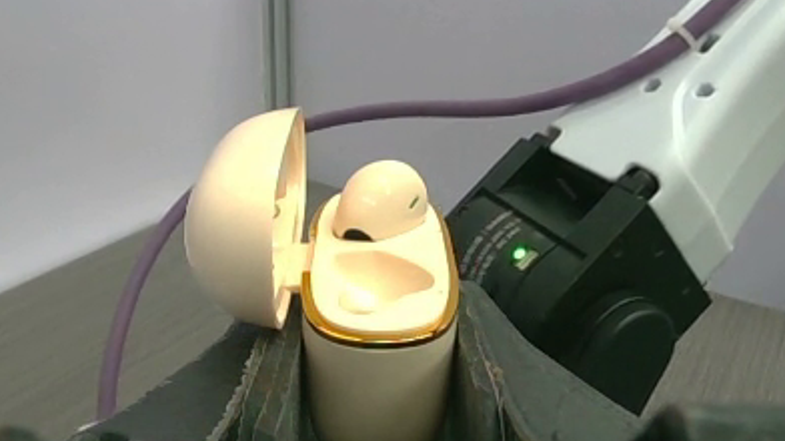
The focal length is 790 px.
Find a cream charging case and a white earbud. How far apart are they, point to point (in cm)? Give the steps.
Cream charging case: at (379, 299), depth ≈ 11.1 cm
White earbud: at (383, 205), depth ≈ 12.7 cm
Offset across the image ≈ 1.3 cm
Depth offset = 12.7 − 11.1 = 1.6 cm
Total distance = √(offset across the image² + depth offset²) = √(1.3² + 1.6²) = 2.1 cm
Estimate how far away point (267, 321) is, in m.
0.110
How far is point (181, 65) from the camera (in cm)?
91.6
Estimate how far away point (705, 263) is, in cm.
25.0
